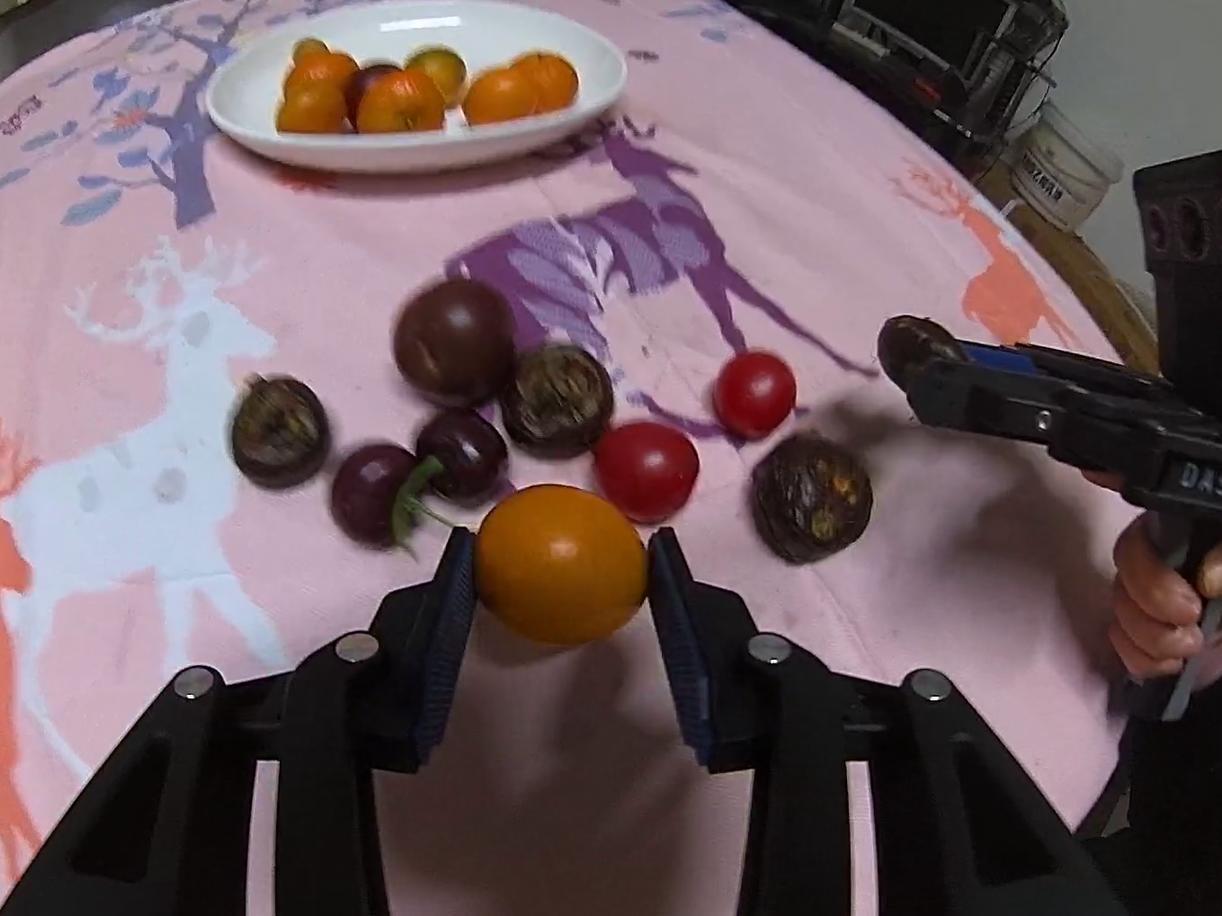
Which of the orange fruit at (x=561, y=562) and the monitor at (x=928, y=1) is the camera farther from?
The monitor is deeper.
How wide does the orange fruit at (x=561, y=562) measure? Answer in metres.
0.035 metres wide.
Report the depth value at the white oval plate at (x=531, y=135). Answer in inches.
Close to 9.2 inches.
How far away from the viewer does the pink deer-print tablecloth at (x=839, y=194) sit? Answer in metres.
The depth is 0.300 metres.
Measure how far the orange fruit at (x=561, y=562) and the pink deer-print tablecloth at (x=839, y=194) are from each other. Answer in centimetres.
I get 31.2 centimetres.
